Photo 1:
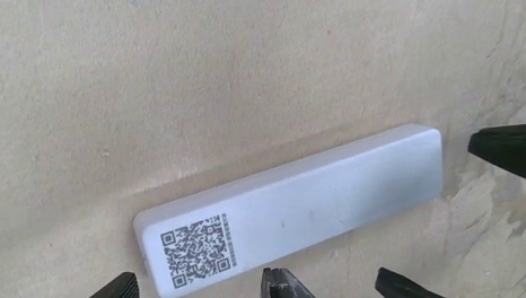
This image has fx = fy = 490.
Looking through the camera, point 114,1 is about 0.185 m away.
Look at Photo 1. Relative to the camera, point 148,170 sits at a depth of 0.201 m.
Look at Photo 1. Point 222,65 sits 0.207 m from the camera.
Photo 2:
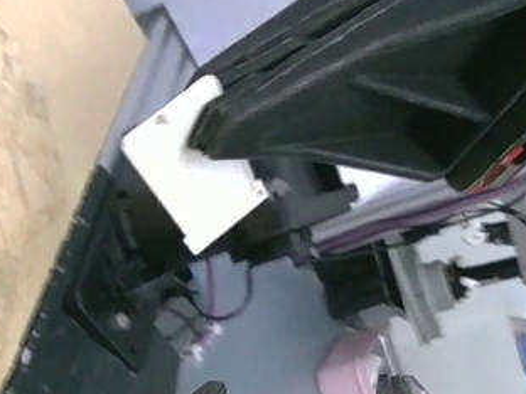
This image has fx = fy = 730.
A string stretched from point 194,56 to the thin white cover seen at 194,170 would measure 0.622 m.
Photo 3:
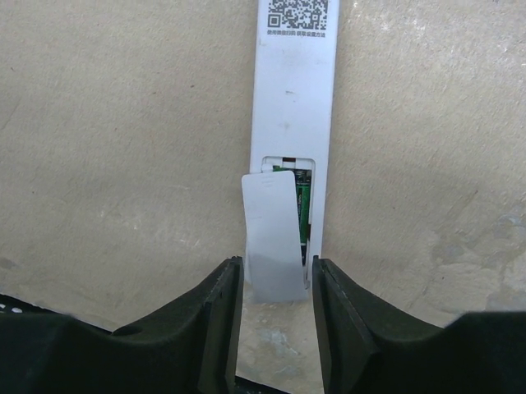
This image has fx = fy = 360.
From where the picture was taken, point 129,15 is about 0.182 m away.
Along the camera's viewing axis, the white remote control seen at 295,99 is 0.157 m out.
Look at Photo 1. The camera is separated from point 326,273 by 0.251 m.
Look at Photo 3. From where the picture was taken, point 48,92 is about 0.191 m away.
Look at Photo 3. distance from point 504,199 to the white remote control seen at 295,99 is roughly 0.117 m
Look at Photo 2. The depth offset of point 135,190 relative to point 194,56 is -0.263 m.
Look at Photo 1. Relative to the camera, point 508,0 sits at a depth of 0.269 m.
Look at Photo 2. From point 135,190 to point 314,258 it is 0.404 m.
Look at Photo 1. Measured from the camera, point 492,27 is 0.268 m away.
